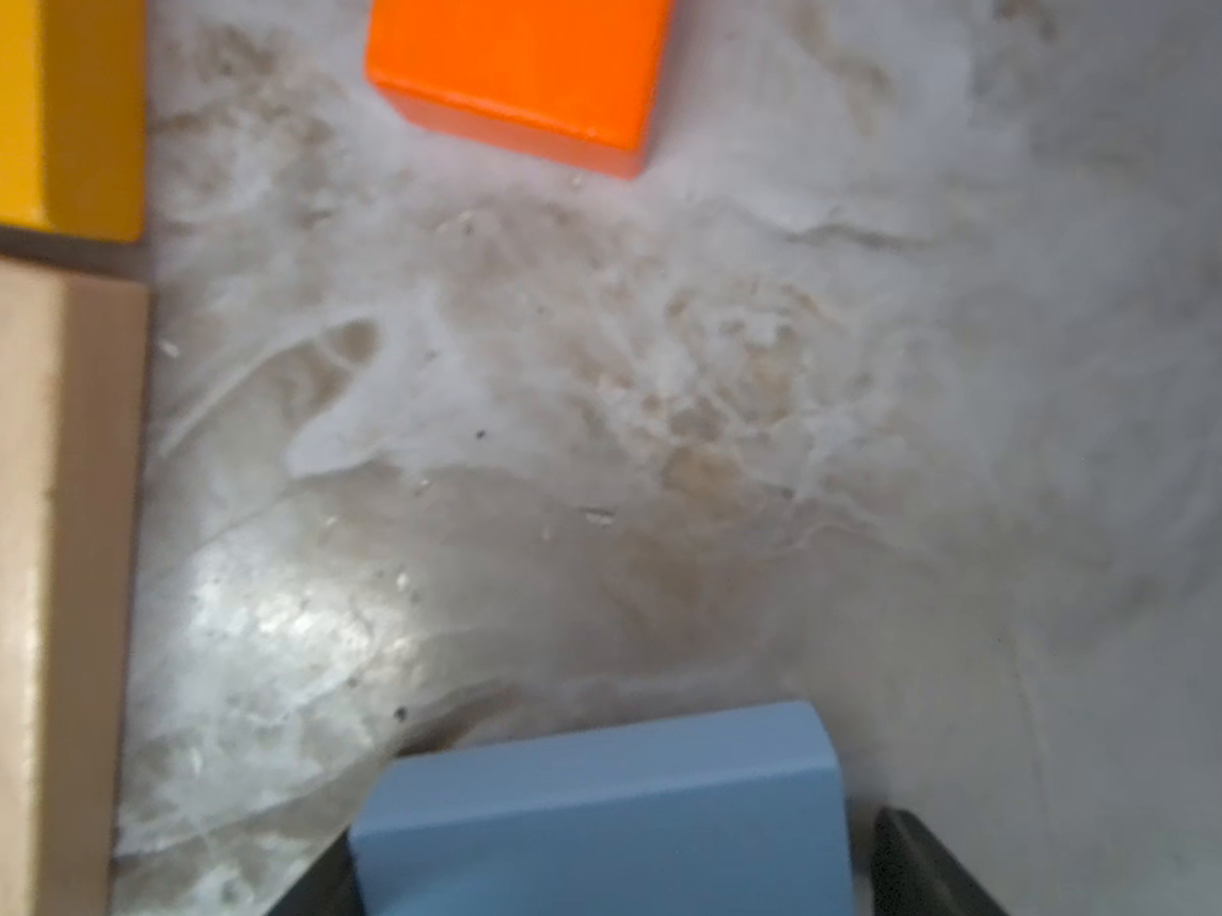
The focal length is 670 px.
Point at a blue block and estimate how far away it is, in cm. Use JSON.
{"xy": [626, 863], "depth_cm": 8.0}
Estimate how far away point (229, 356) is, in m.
0.085
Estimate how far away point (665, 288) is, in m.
0.084
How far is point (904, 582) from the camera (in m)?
0.090
